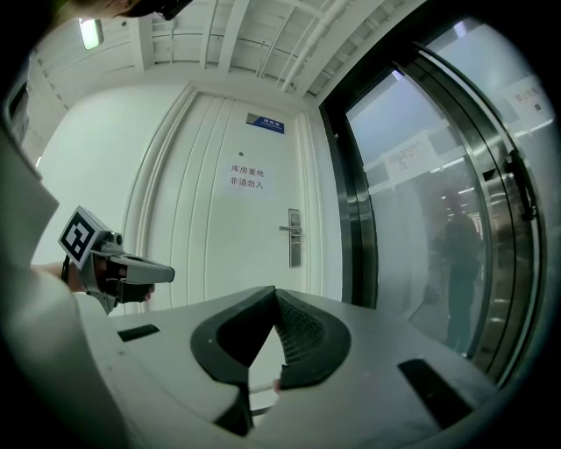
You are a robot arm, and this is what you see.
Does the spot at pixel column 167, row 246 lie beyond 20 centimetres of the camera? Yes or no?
yes
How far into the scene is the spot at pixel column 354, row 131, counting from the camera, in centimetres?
89
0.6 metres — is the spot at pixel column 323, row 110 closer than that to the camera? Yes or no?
no
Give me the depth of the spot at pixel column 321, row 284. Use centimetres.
71
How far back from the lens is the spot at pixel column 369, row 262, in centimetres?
77
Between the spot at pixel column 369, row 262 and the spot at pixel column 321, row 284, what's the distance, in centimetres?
38
